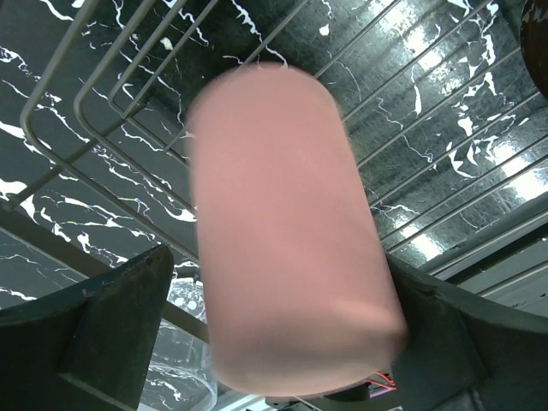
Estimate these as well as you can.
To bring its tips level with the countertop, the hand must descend 9.9 centimetres.
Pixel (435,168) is 0.0 centimetres above the countertop.
